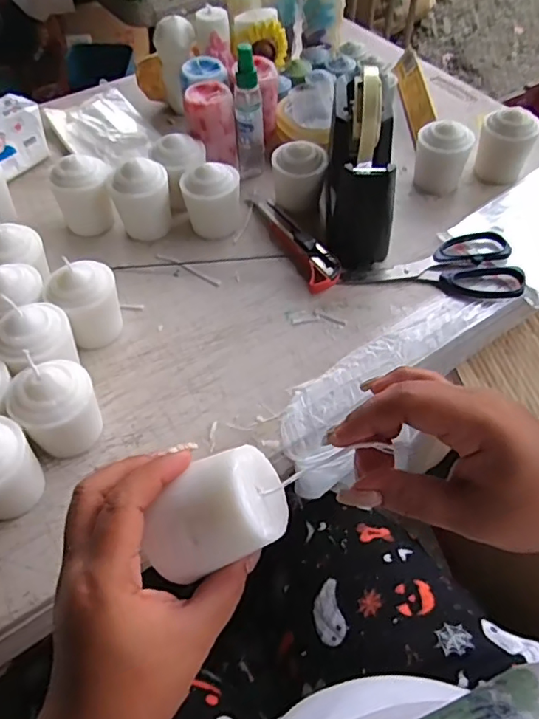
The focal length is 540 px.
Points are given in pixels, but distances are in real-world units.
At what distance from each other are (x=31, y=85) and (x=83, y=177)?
3.349 ft

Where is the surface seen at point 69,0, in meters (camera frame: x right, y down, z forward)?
(-0.397, -0.712, 1.079)

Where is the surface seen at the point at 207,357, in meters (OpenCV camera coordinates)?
(-0.054, -0.002, 0.468)

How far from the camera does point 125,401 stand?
1.452ft

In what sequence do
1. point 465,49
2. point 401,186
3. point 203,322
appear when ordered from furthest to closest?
point 465,49 → point 401,186 → point 203,322

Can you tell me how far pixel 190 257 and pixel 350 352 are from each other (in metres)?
0.192

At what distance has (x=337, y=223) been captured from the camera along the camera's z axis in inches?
19.49

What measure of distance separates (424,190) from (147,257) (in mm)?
312

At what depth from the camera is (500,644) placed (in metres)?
0.435

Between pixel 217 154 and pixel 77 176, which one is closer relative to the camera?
pixel 77 176

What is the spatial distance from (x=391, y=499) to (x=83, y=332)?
0.298 meters

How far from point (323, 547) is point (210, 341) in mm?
224

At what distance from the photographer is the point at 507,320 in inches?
20.27

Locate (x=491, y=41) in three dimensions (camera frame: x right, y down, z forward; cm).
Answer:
(98.1, -140.5, 240.7)

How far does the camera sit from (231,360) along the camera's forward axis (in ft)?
1.529

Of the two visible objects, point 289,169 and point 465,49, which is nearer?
point 289,169

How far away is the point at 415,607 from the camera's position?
1.494ft

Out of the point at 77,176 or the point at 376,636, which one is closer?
the point at 376,636

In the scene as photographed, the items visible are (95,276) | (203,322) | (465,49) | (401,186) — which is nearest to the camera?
(95,276)

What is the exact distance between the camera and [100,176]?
529mm

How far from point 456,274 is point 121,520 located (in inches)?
15.56

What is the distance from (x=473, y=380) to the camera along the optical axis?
0.578 m

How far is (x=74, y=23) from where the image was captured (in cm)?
163.4
